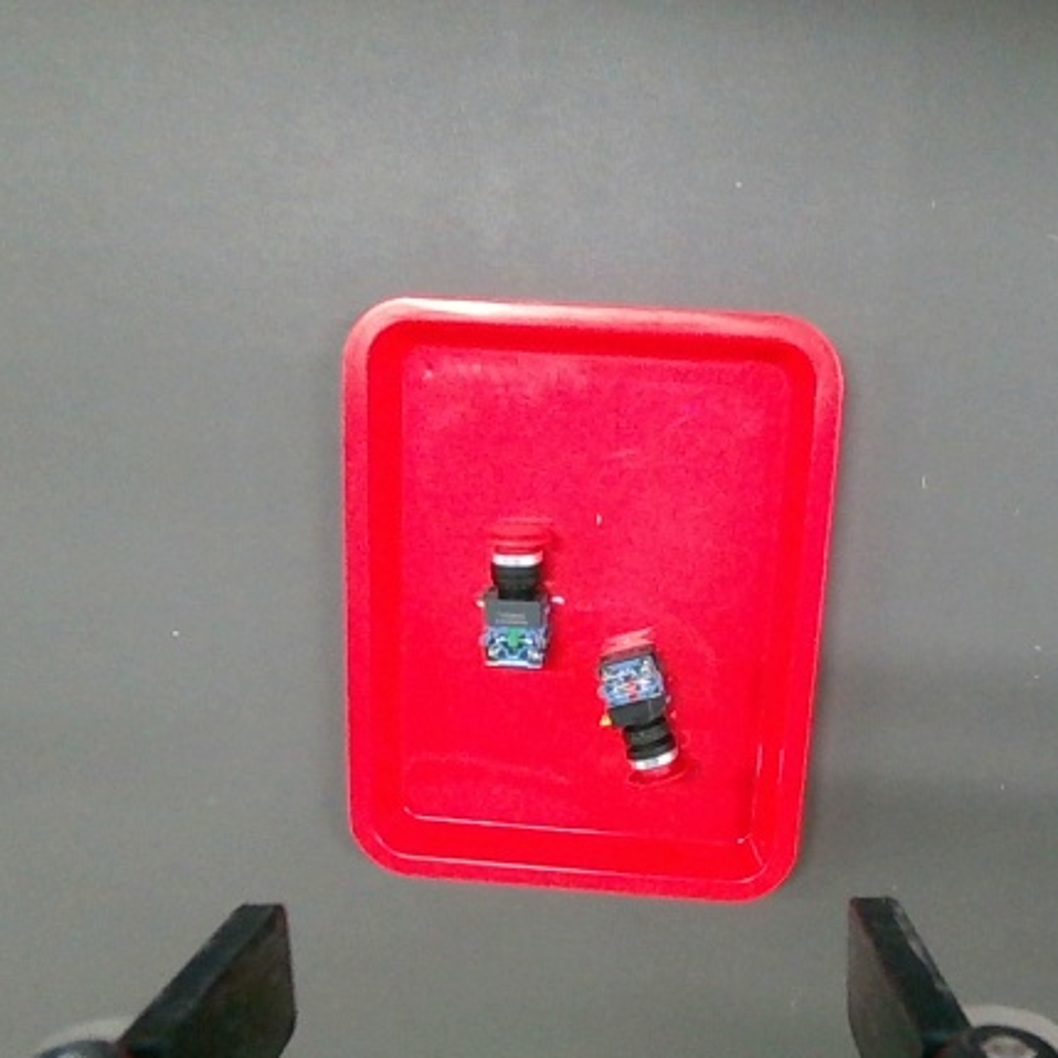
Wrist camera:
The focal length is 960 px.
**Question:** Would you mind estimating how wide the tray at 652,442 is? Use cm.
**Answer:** 26.9 centimetres

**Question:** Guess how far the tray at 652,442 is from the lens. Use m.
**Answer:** 0.535 metres

